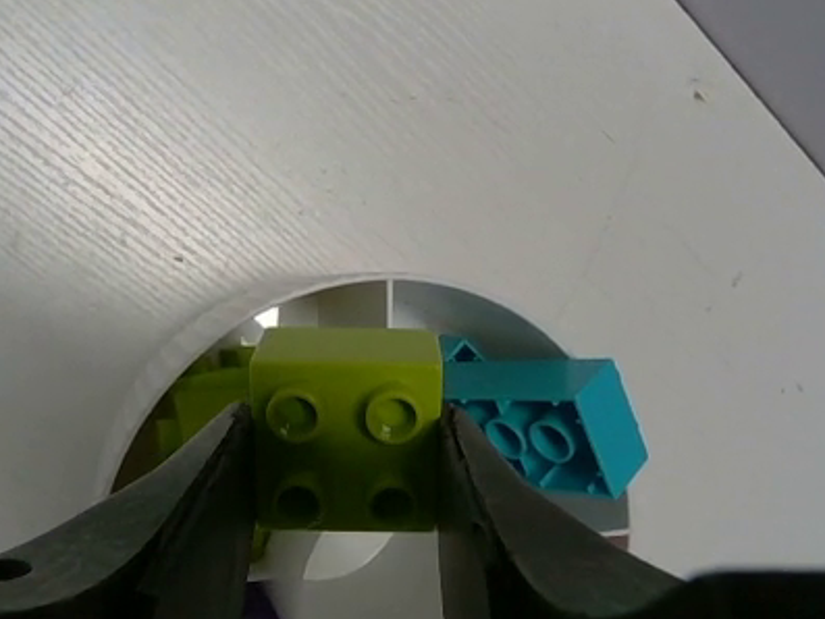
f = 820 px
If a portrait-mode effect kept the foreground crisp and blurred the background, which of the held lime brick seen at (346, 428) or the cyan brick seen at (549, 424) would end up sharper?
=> The held lime brick.
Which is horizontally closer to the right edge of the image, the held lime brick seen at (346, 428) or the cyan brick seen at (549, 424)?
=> The cyan brick.
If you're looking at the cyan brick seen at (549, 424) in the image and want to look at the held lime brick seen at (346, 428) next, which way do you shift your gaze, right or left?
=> Left.
